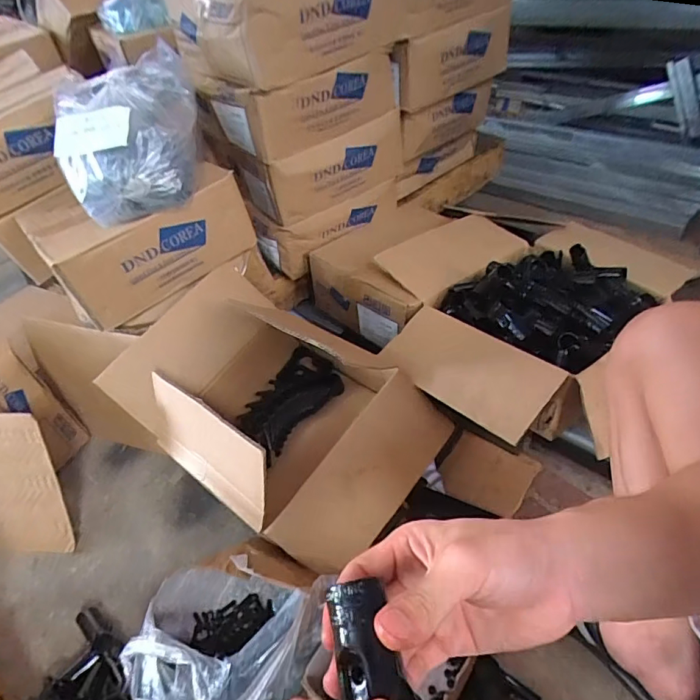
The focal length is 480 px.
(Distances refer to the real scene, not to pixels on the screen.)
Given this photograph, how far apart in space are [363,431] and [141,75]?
690 mm

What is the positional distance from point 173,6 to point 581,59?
166.9cm

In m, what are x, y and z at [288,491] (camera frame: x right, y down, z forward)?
(-0.105, 0.243, 0.823)

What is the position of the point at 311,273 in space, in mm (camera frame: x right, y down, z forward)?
(-82, -165, 1036)

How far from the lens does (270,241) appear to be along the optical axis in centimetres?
101.2

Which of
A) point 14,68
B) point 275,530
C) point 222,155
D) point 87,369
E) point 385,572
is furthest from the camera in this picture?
point 14,68

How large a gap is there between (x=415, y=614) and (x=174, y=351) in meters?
0.692

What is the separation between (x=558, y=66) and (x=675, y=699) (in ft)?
7.272

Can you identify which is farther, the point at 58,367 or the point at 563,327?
the point at 58,367

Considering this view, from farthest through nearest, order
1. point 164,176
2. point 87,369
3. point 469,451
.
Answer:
point 87,369 > point 469,451 > point 164,176

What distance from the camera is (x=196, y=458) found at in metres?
0.729

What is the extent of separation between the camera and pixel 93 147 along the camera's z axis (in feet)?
2.341

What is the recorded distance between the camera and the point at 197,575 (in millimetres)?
666

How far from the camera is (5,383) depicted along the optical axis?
0.825 meters

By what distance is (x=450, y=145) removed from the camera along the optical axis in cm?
116.3

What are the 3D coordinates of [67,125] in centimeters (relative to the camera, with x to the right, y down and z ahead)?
(-41.7, -33.1, 70.7)

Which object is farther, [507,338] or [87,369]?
[87,369]

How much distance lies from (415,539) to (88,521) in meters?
0.774

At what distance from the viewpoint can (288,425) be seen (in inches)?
34.73

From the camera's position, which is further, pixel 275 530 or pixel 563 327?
pixel 563 327

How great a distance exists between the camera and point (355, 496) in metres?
0.689

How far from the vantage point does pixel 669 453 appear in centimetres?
45.9

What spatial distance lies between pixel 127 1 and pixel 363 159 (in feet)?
3.039
